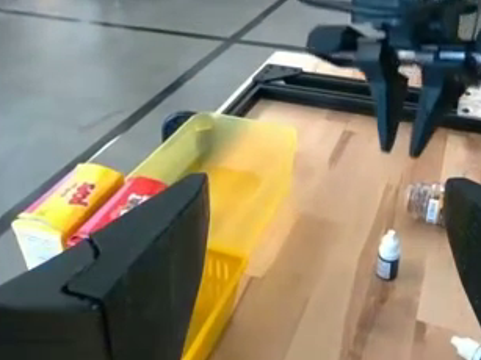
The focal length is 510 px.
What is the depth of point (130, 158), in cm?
211.7
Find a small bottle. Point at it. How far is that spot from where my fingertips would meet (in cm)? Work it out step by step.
Where the fingertips would meet: at (328, 196), depth ≈ 11.0 cm
Small bottle: at (387, 268), depth ≈ 44.1 cm
Forward = object depth − fingertip depth = 44.1 − 11.0 = 33.1 cm
Right of the fingertips ≈ 8.2 cm
Down from the fingertips ≈ 12.1 cm
Straight-line distance = √(forward² + right² + down²) = √(33.1² + 8.2² + 12.1²) = 36.2 cm
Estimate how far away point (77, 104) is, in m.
2.542
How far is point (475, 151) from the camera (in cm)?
62.7
